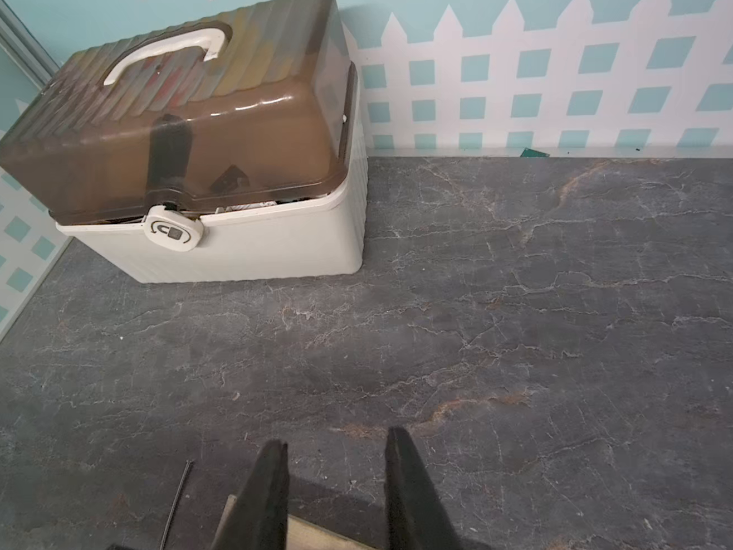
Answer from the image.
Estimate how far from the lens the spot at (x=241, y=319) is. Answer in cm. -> 43 cm, roughly.
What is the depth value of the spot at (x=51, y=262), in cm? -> Depth: 56 cm.
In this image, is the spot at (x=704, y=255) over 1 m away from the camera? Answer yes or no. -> No.
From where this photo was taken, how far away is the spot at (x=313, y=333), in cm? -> About 41 cm.
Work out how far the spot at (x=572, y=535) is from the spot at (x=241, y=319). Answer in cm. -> Best guess: 35 cm.
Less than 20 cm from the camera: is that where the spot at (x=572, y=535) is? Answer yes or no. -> No.
